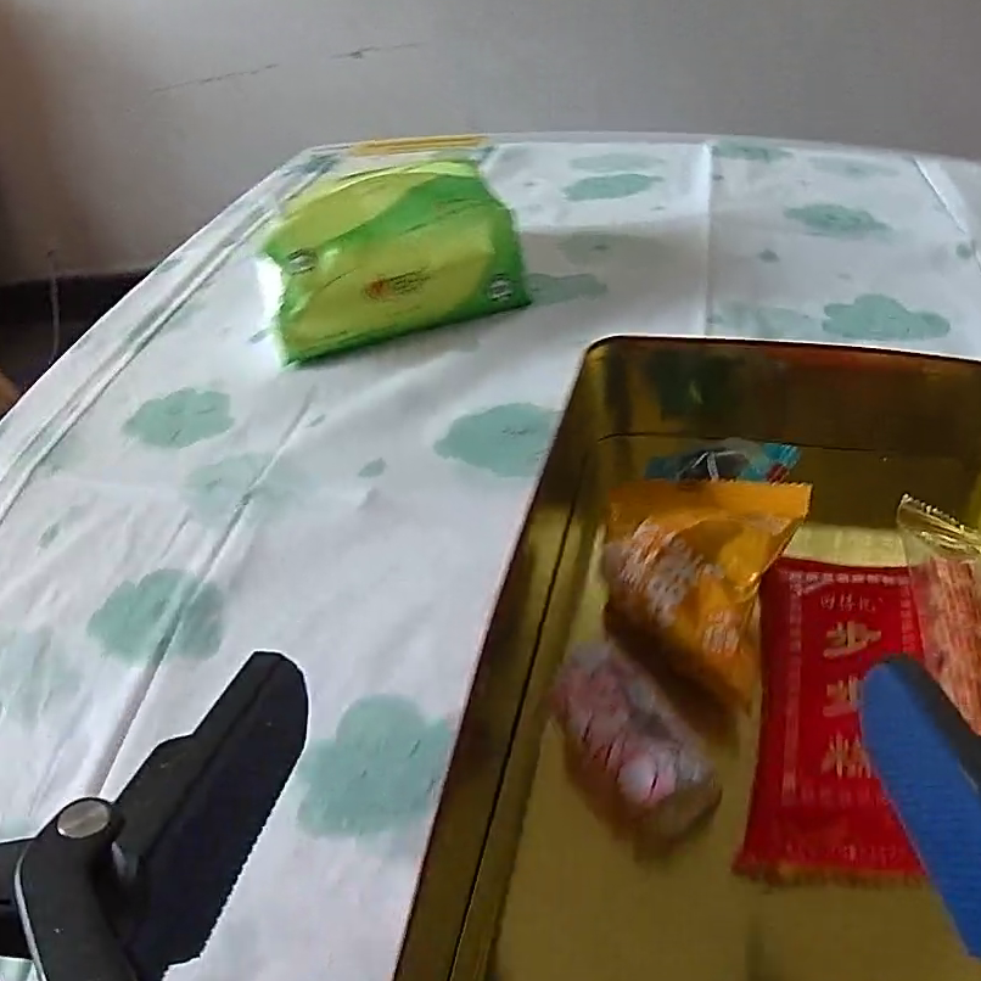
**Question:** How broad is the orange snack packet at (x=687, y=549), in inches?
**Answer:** 1.8 in.

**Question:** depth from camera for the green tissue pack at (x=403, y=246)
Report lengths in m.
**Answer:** 0.355 m.

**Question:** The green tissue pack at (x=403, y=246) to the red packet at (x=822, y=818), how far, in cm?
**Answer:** 30.9 cm.

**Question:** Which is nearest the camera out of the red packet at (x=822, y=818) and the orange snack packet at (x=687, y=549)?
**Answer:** The red packet.

